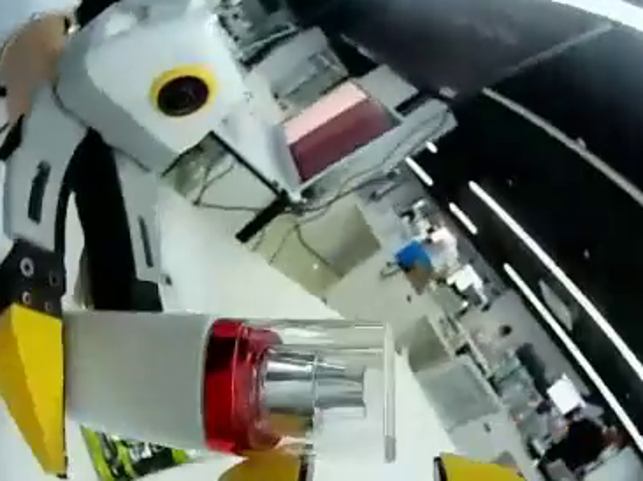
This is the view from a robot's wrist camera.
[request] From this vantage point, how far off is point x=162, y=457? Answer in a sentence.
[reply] Along the camera's viewing axis, point x=162, y=457 is 0.247 metres out.
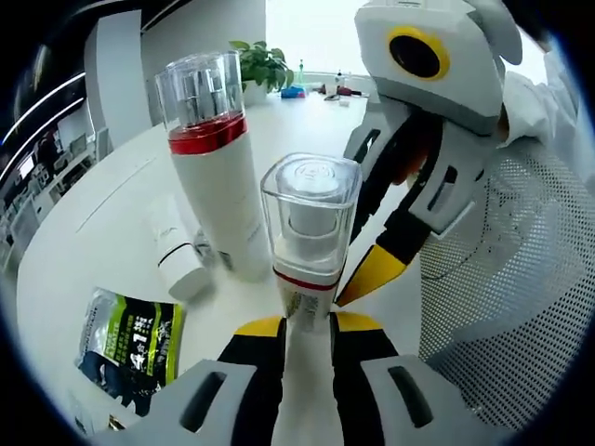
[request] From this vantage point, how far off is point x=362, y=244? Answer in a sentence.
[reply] Along the camera's viewing axis, point x=362, y=244 is 0.193 metres out.
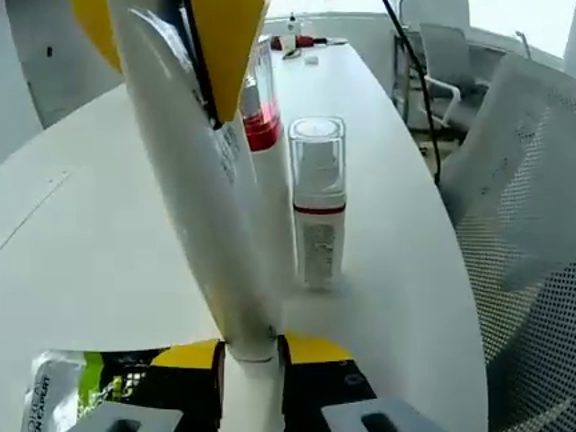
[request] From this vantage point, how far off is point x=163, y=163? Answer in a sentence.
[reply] Along the camera's viewing axis, point x=163, y=163 is 0.062 metres out.
